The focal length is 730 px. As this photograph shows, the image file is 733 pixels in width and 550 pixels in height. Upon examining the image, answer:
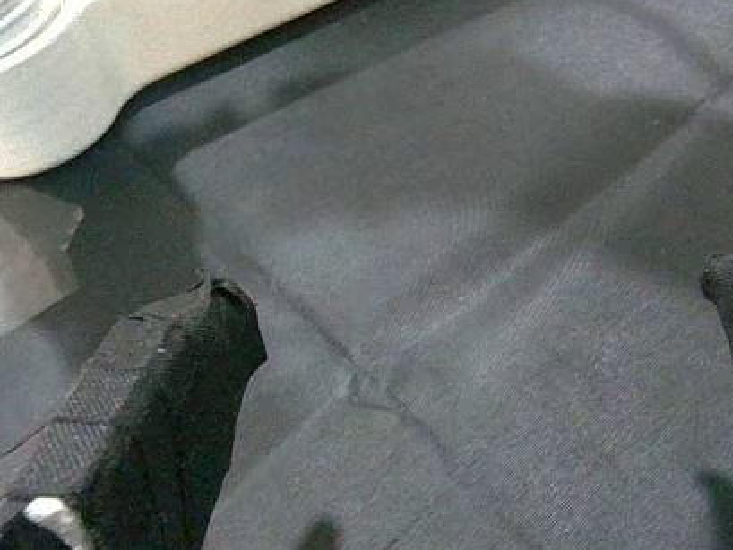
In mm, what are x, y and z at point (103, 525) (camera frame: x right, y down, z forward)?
(-23, 22, 69)

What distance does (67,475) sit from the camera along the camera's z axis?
6.7 cm

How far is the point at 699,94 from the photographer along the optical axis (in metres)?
0.211

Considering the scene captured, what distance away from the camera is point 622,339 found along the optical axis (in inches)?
6.61

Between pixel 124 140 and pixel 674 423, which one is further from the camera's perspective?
pixel 124 140

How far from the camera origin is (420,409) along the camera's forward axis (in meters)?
0.167

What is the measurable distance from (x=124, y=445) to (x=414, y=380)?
4.20 inches

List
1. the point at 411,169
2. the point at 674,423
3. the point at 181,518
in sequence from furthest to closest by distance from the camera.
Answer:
the point at 411,169 > the point at 674,423 > the point at 181,518

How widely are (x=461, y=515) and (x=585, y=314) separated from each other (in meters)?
0.056

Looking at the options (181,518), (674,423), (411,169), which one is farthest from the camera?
(411,169)

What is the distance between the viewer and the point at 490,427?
6.35 inches

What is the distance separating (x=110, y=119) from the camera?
0.244 m

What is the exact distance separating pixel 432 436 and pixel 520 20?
157mm

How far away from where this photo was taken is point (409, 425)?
6.50 inches

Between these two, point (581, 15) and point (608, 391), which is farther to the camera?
point (581, 15)

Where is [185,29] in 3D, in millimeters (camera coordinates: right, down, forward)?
(-60, -82, 244)

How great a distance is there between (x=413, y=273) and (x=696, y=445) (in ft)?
0.260

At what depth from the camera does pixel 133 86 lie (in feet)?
0.818

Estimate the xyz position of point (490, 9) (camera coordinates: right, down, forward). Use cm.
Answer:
(4.5, -9.6, 25.5)

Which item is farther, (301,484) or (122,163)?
(122,163)

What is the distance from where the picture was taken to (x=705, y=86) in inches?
8.38

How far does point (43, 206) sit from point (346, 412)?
12.4 centimetres

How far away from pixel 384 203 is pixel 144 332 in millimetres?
128
